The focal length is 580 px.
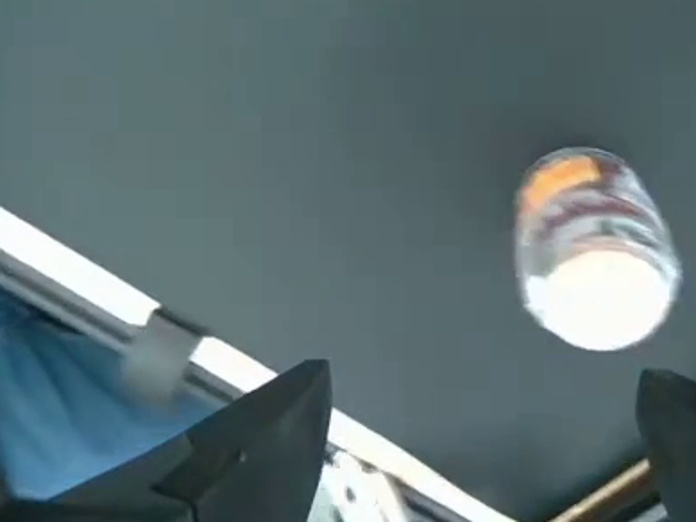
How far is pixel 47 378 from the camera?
49.8 cm

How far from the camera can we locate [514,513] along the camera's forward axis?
0.851 ft

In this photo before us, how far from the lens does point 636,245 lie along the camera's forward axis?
12.9cm

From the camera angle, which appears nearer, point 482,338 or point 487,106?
point 487,106

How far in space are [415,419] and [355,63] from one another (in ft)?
0.479

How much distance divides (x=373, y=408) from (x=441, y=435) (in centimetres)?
3.2

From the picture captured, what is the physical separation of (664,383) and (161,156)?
0.178m

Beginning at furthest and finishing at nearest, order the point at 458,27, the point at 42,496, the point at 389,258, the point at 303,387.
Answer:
1. the point at 42,496
2. the point at 389,258
3. the point at 458,27
4. the point at 303,387

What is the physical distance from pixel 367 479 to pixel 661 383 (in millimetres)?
195

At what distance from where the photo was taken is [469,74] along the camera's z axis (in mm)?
171

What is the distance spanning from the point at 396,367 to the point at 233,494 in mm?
171

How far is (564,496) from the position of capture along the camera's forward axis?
24.7 cm

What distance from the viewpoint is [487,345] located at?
0.217 metres

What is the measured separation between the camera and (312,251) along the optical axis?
0.710 ft

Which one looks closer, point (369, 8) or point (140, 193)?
point (369, 8)

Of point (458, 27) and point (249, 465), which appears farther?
point (458, 27)

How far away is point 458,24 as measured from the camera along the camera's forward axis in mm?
166

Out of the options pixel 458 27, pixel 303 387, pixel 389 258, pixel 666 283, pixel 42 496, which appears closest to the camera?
pixel 303 387

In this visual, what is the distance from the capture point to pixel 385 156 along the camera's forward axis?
7.53 inches

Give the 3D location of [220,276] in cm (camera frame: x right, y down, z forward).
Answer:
(-4.8, 0.6, 23.2)

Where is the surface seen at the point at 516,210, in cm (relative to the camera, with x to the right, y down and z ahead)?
(5.6, -1.7, 18.8)

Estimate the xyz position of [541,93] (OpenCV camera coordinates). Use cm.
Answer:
(5.8, -5.0, 16.8)

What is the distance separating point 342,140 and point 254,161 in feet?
0.106
